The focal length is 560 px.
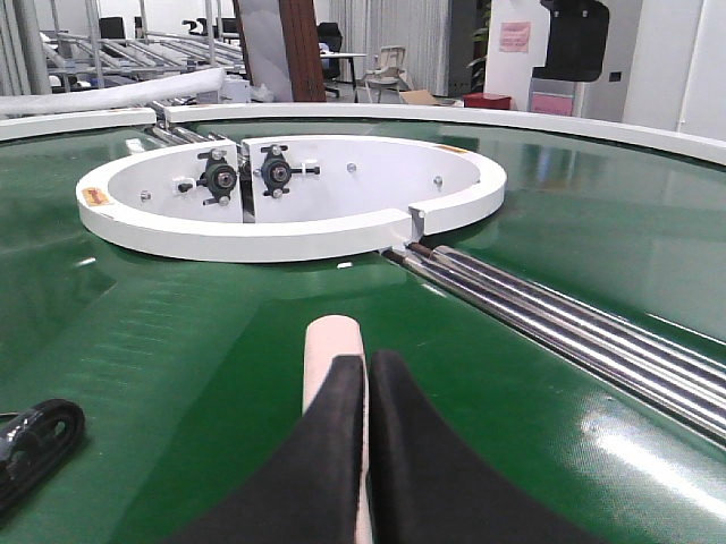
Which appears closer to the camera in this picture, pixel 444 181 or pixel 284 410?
pixel 284 410

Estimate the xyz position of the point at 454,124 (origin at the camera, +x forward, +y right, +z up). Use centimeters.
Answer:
(159.1, 25.5, 36.8)

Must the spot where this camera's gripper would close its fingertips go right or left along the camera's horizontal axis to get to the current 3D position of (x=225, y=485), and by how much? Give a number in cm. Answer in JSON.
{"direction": "left", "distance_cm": 8.1}

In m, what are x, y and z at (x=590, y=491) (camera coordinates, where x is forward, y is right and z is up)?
(0.326, 0.130, -0.137)

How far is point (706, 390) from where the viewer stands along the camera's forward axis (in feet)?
1.374

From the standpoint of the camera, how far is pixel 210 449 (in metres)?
0.357

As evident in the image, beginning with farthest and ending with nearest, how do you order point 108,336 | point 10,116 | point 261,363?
point 10,116 > point 108,336 > point 261,363

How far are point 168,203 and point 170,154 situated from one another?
8.7 centimetres

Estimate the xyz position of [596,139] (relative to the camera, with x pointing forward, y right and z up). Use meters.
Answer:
(1.388, 0.568, 0.281)

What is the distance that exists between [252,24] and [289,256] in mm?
1874

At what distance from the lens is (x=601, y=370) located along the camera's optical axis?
0.441 metres

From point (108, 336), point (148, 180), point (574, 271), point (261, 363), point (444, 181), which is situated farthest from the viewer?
point (444, 181)

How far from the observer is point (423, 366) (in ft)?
1.458

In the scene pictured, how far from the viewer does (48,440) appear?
0.341 meters

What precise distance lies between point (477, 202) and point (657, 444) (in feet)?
1.383

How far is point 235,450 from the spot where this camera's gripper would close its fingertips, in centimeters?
26.6

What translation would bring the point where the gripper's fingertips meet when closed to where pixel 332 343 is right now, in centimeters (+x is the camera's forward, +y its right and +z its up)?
(24.3, -2.0, -2.8)

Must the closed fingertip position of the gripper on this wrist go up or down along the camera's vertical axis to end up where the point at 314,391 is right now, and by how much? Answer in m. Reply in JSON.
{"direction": "down", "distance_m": 0.048}

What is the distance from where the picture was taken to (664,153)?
3.967 feet

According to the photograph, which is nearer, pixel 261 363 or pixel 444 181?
pixel 261 363

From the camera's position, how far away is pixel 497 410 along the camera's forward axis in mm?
394

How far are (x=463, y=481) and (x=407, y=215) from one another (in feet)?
1.973

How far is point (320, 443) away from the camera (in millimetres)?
82

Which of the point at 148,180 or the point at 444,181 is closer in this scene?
the point at 148,180

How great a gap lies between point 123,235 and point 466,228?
1.417 ft

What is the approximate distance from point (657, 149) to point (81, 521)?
128.2 cm

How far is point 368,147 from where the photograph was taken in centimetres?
113.6
